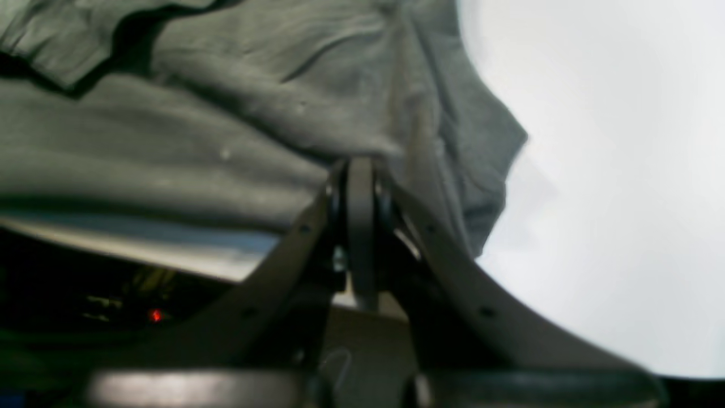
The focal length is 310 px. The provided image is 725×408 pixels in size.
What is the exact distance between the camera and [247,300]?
61 mm

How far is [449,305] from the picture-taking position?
0.061 metres

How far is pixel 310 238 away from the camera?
0.262ft

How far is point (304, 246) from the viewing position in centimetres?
7.7

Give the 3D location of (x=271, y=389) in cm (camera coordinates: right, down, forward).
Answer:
(-1.1, 2.2, 3.7)

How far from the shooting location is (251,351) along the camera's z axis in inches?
1.99

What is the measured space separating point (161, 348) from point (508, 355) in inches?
2.16

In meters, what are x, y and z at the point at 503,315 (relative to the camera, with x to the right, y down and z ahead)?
(0.026, 0.020, 0.057)

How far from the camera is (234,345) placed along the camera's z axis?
0.163 feet

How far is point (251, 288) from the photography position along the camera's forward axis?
0.211 feet

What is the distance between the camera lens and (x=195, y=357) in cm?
4.7

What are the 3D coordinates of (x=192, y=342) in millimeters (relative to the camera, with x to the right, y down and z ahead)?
(-28, 23, 51)

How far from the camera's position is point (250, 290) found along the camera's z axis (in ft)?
0.208
